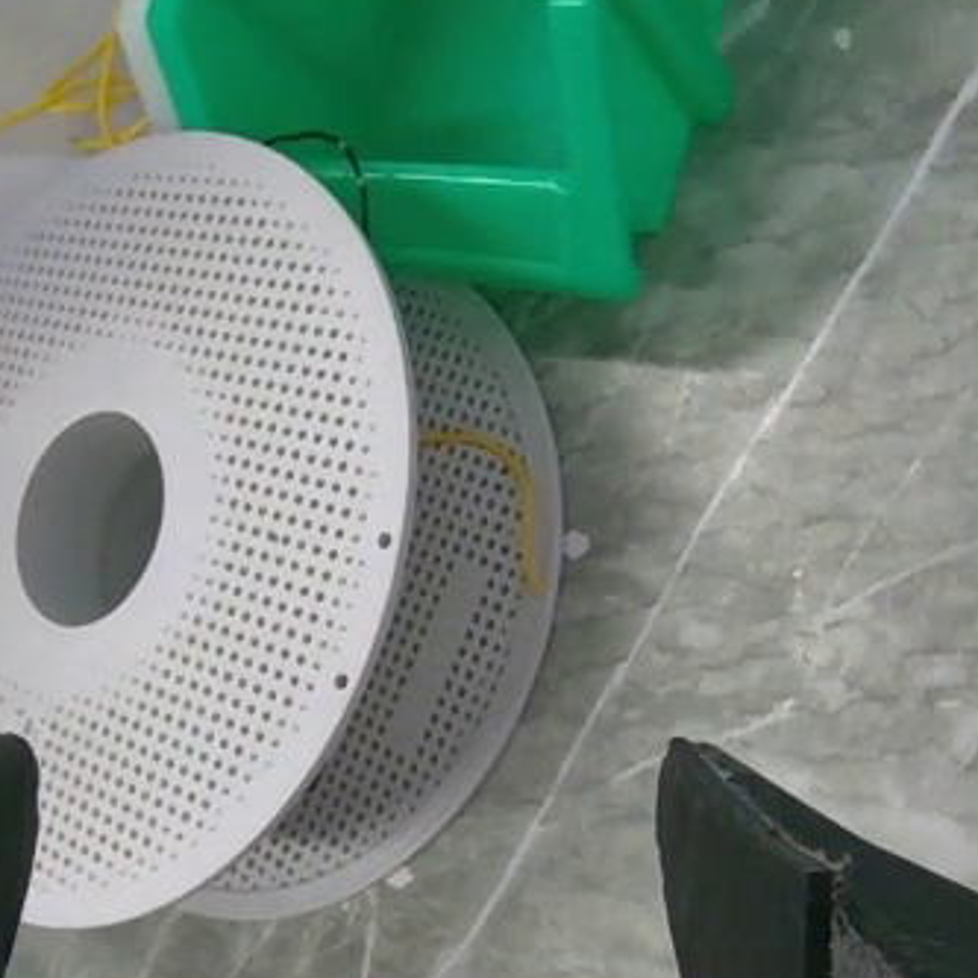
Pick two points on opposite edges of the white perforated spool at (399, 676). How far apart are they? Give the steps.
Physical span ≈ 15.3 cm
Opposite edges: (323, 902), (513, 346)
Apparent span = √((513 − 323)² + (902 − 346)²) = 588 px
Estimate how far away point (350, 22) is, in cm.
33.1
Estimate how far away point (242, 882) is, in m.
0.35
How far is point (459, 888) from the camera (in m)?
0.32
